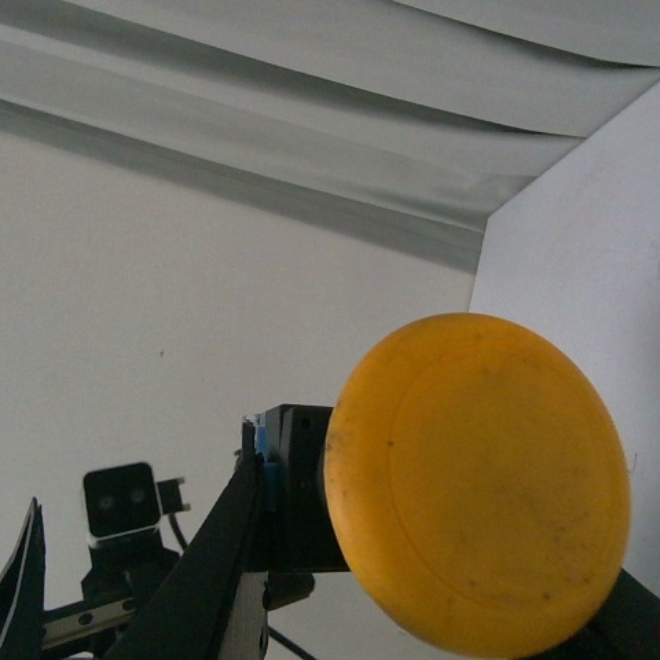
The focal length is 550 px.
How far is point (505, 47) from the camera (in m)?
0.472
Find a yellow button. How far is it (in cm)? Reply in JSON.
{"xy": [479, 484], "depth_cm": 6.4}
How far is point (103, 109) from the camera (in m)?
0.689
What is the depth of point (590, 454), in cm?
6.6
